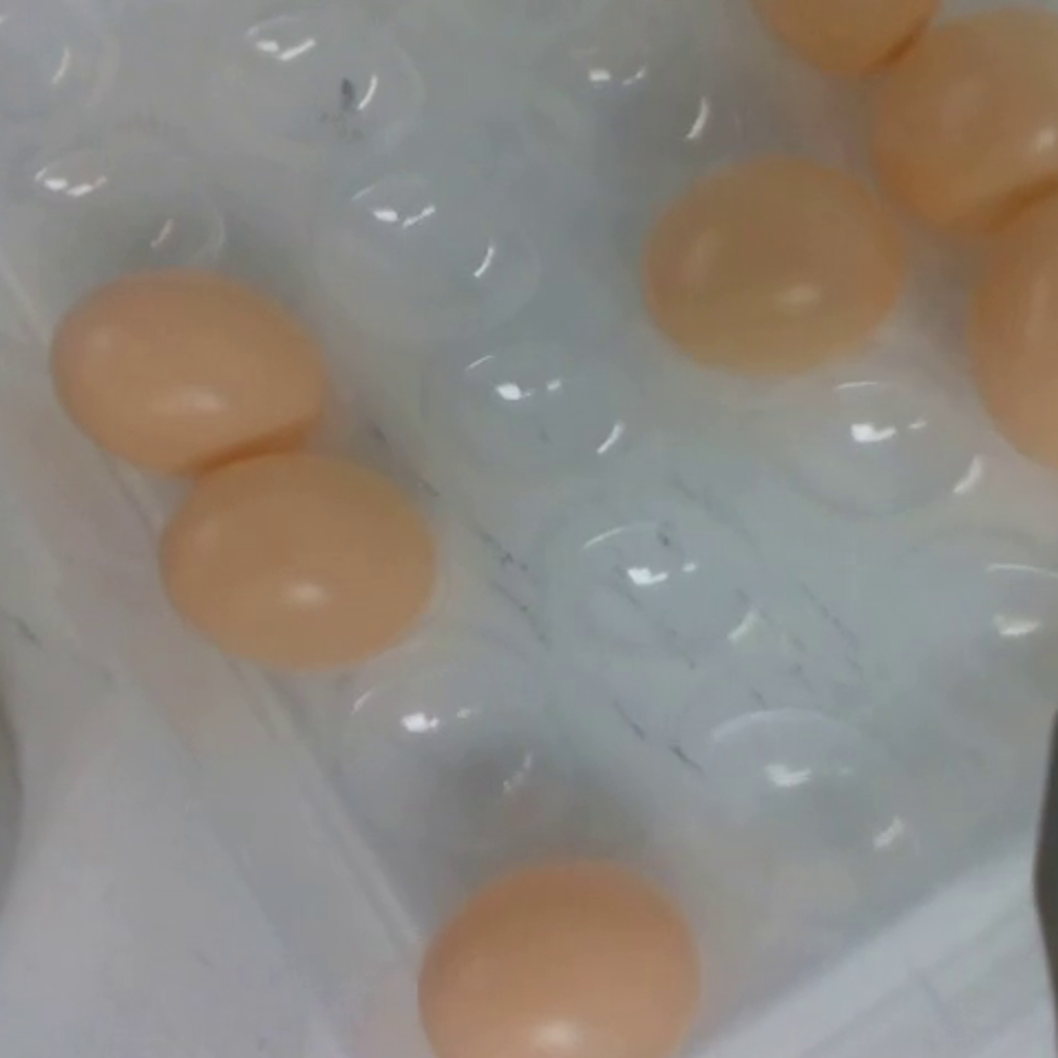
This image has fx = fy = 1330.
**Question:** the egg at <182, 369> how wide
**Answer:** ~0.052 metres.

**Question:** Give me the range from the camera to the egg at <182, 369>.
**Answer:** ~0.271 metres.

